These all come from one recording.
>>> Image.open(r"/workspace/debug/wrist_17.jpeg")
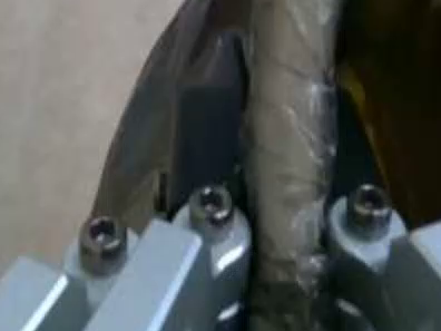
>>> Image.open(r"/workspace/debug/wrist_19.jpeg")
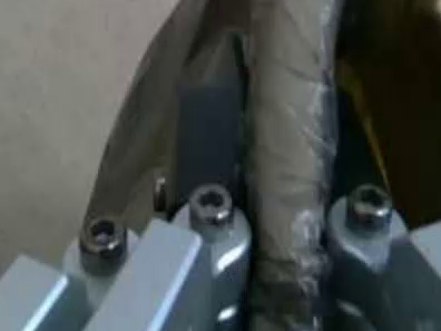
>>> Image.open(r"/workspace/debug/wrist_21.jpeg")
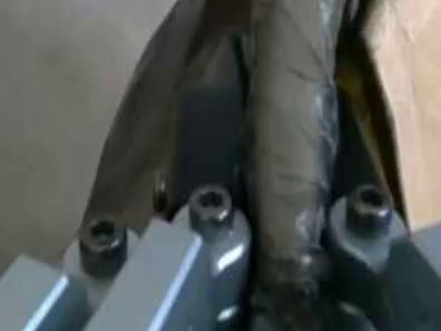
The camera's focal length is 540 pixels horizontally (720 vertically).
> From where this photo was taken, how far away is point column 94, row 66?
18.1 inches.
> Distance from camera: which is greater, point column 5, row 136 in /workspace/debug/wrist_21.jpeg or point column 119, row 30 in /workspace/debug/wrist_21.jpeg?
Point column 119, row 30 in /workspace/debug/wrist_21.jpeg.
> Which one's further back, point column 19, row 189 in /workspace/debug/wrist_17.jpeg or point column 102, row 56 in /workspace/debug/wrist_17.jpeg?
Point column 102, row 56 in /workspace/debug/wrist_17.jpeg.
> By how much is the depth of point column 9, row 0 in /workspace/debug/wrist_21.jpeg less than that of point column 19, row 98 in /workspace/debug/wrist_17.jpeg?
8.3 inches.
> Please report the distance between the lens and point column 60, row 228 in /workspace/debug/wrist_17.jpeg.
22.2 inches.
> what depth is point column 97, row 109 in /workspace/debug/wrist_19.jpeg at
21.3 inches.
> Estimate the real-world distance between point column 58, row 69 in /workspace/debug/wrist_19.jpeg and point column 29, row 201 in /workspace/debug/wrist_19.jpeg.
4.5 inches.
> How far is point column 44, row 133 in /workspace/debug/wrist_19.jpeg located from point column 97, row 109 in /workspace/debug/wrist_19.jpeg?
2.2 inches.
